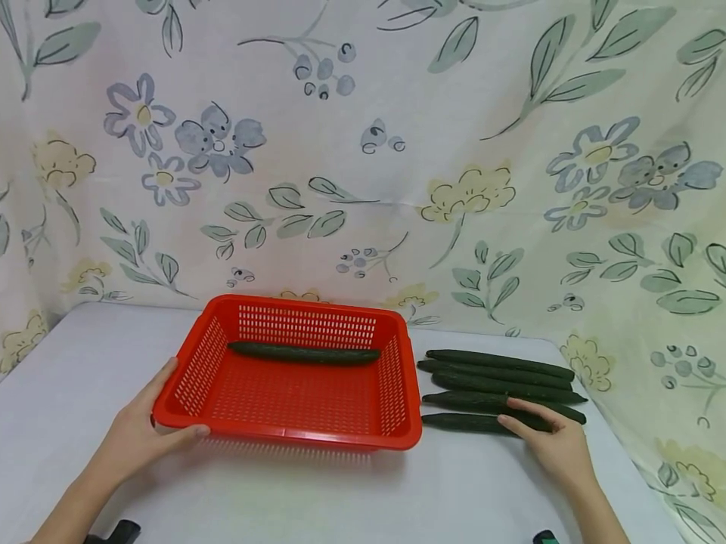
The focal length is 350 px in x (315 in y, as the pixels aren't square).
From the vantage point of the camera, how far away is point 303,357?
24.45 inches

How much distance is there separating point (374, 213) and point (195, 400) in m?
0.42

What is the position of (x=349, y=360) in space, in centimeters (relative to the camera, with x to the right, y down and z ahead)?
(-2.5, 17.6, 63.4)

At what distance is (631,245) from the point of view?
0.61m

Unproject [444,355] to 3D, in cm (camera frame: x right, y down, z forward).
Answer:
(15.1, 17.4, 67.9)

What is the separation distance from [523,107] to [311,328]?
19.37 inches

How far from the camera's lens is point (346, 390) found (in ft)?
2.00

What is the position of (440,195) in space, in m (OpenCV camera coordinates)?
(0.114, -0.127, 0.538)

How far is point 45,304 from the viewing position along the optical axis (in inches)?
24.21

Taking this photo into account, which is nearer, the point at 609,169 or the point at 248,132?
the point at 248,132

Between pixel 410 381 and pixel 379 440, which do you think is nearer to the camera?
pixel 379 440

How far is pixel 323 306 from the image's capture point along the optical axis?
2.073 ft

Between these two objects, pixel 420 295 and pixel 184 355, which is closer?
pixel 184 355

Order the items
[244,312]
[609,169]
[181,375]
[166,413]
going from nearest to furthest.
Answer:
[166,413] → [181,375] → [609,169] → [244,312]

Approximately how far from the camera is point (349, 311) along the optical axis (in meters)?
0.64

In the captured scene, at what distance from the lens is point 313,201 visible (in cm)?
54.0

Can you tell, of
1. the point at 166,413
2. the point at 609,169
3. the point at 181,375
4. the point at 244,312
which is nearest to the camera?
the point at 166,413

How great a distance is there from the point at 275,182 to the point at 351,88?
0.558 ft

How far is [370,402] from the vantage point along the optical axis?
59.7cm

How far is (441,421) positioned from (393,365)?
0.12 m

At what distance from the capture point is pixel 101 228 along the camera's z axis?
55.8 centimetres

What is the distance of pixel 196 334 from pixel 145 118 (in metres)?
0.35

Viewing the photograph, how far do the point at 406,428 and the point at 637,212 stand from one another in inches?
19.73
